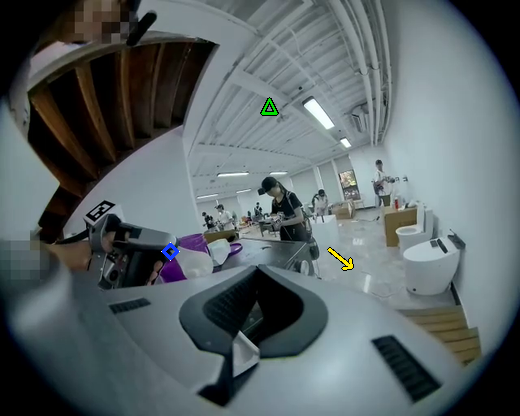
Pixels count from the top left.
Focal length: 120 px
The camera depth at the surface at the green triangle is 1.8m.
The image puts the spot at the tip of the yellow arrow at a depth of 1.6m.
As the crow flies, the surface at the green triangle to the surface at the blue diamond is 2.4m.
